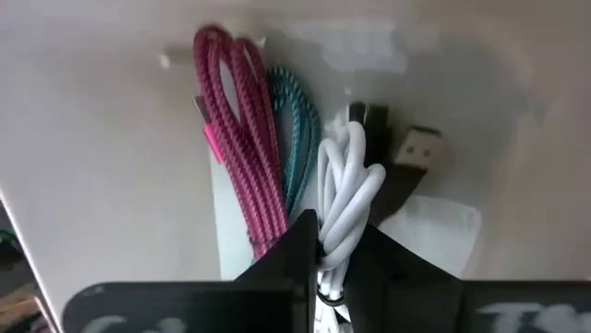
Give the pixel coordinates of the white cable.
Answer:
(349, 180)

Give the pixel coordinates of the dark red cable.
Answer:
[238,158]

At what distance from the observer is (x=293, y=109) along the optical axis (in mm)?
119

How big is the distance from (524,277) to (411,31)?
0.312 feet

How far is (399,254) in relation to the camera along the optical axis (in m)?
0.07

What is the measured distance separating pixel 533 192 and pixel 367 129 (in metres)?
0.06

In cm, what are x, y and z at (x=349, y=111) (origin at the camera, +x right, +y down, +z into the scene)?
(1.9, -2.1, 11.1)

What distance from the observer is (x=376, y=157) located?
0.11m

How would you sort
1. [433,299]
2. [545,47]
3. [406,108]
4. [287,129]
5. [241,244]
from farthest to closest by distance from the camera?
1. [241,244]
2. [287,129]
3. [406,108]
4. [545,47]
5. [433,299]

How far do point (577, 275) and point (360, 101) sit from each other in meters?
0.09

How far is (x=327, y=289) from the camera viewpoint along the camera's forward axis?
0.09m

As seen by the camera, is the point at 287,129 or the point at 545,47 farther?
the point at 287,129

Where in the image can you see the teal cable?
(297, 125)

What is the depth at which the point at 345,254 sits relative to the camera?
81mm

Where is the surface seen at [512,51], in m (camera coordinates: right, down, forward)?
(0.061, -0.034, 0.085)

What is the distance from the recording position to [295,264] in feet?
0.21

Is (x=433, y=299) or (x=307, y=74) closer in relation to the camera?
(x=433, y=299)

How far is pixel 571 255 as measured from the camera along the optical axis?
0.320 feet

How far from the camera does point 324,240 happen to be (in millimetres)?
84

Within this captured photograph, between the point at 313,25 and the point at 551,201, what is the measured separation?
98mm
